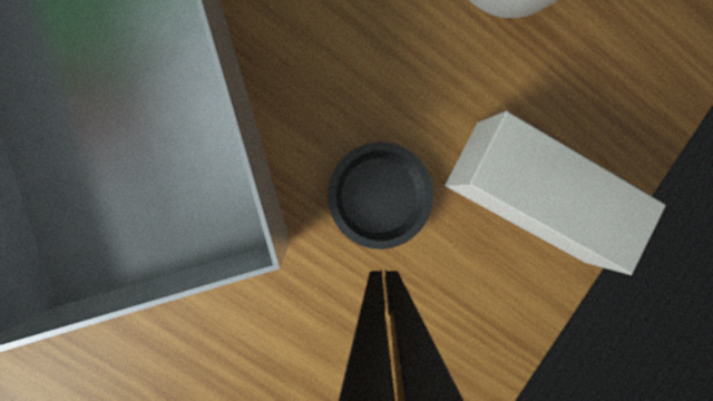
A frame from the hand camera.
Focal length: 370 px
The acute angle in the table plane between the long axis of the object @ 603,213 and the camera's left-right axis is 28 degrees.
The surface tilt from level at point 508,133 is 0 degrees.
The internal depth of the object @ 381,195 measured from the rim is 0.7 cm.
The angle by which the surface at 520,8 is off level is 84 degrees.
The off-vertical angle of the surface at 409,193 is 88 degrees.
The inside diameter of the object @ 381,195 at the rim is 5.4 cm.
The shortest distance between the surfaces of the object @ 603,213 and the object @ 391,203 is 1.1 cm.
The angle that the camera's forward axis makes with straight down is 7 degrees.
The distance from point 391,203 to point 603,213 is 11.7 cm.
